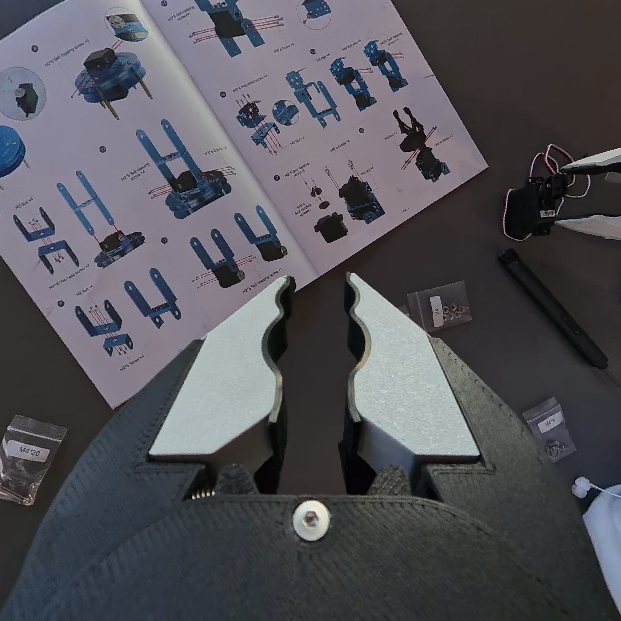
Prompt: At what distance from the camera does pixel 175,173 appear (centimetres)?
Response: 25.6

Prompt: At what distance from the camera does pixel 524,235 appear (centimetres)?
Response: 30.2

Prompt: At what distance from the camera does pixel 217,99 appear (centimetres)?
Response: 27.1

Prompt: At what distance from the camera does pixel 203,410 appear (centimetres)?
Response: 7.4

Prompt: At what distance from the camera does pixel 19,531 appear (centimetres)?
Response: 25.0

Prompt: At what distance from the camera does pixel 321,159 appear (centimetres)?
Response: 28.4

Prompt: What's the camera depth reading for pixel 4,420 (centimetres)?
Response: 25.0

